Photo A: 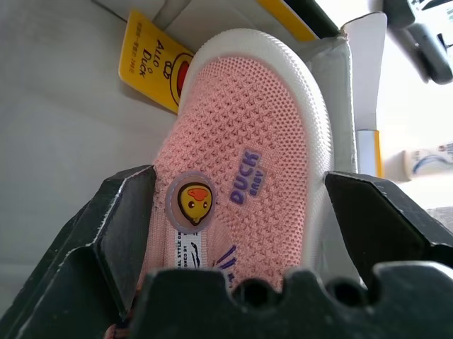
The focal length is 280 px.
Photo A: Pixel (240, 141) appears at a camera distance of 4in.
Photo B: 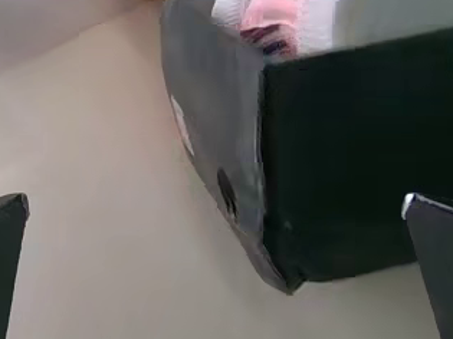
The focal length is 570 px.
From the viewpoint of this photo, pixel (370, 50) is 6in away.
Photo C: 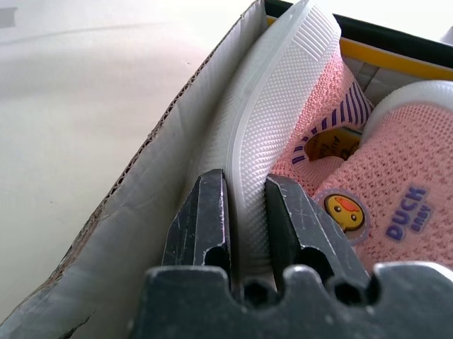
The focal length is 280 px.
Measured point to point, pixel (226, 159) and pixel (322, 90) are 2in apart.
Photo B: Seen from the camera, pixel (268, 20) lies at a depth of 8in.
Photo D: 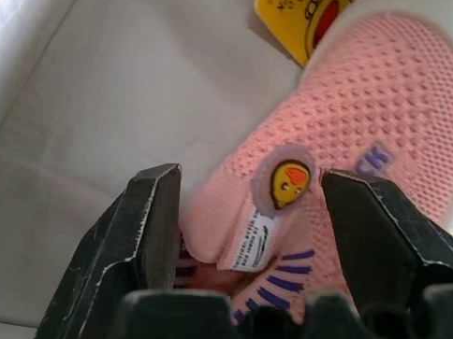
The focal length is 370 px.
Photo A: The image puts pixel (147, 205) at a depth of 4in.
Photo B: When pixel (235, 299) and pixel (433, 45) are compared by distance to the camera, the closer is pixel (433, 45).
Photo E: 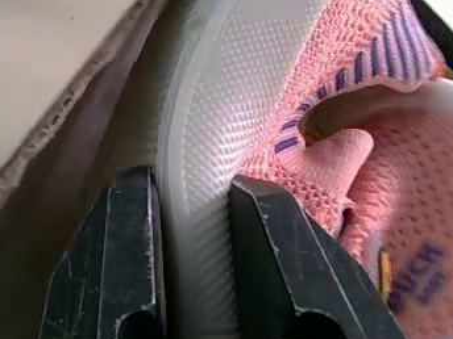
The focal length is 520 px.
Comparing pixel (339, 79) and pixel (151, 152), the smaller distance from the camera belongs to pixel (151, 152).
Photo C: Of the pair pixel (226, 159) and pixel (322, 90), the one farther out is pixel (322, 90).
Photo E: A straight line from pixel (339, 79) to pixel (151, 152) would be 2in long.
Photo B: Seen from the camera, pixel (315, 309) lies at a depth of 9in.
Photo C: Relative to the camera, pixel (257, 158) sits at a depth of 4in.
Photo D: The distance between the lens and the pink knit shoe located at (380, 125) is 4in.
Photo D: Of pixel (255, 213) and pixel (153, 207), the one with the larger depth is pixel (255, 213).
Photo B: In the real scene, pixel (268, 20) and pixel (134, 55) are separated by 5in, point to point.
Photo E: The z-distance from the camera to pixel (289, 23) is 4in.
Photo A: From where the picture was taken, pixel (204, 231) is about 4in away.
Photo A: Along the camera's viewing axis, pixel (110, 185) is 3in out.
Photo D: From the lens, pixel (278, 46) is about 6in away.
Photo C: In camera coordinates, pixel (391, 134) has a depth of 5in.
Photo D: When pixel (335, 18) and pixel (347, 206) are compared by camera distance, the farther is pixel (335, 18).
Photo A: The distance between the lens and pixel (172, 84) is 6in.
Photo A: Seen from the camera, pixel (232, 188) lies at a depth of 4in.
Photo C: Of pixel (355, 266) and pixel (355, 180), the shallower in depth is pixel (355, 266).
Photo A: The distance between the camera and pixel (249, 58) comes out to 4in.
